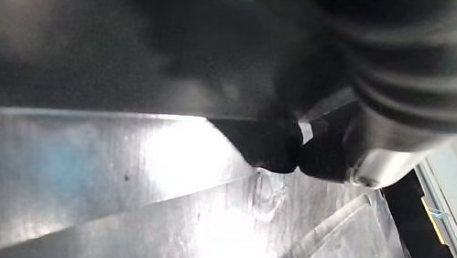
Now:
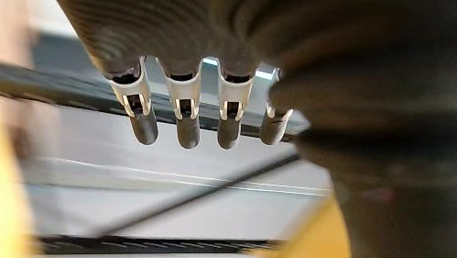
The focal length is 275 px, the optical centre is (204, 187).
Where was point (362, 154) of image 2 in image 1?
on the gripper
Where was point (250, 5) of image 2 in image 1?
on the gripper
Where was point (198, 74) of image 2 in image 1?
moved
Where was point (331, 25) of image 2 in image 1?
on the gripper
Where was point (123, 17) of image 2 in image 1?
on the gripper
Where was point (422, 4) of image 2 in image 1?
on the gripper
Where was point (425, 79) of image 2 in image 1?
on the gripper
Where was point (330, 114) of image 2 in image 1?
on the gripper
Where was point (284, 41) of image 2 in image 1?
on the gripper
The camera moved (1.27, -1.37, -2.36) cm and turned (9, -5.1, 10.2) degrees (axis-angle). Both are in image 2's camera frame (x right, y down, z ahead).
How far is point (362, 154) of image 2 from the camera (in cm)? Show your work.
Same point in image 1: it moves with the camera, so can't triangulate
Estimated depth ~ 6.2 cm
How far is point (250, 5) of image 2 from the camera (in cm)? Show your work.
Same point in image 1: it moves with the camera, so can't triangulate
Estimated depth ~ 5.9 cm
